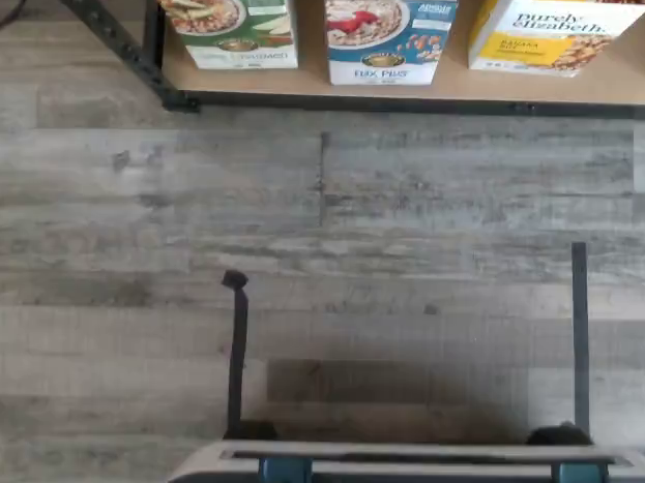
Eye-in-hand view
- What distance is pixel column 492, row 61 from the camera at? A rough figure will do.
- Estimated at 75 cm.
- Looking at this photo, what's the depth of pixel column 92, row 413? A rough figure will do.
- About 86 cm.
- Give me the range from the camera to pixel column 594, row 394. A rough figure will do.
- It's roughly 83 cm from the lens.
